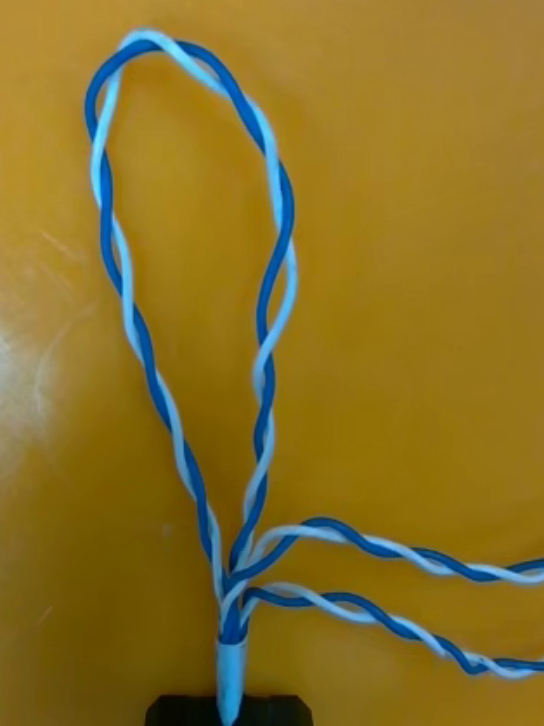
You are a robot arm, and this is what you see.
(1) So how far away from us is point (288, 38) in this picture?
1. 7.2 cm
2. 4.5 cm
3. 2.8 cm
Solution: 1
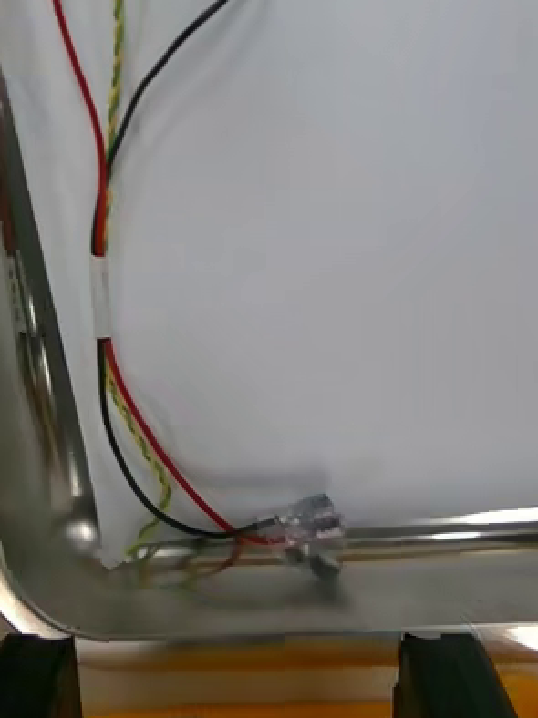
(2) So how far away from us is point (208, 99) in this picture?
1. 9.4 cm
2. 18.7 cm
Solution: 2
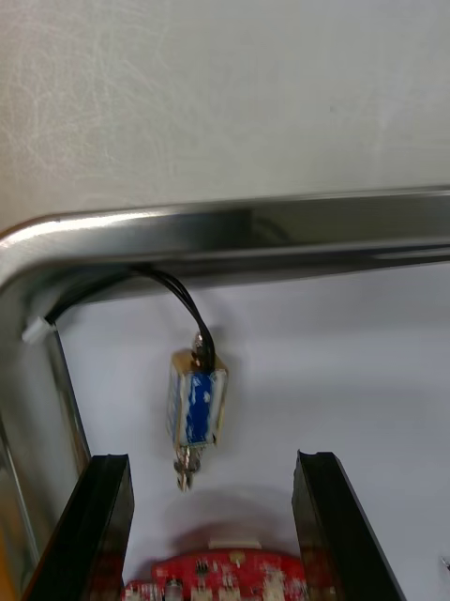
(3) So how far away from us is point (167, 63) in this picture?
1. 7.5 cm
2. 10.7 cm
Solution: 2
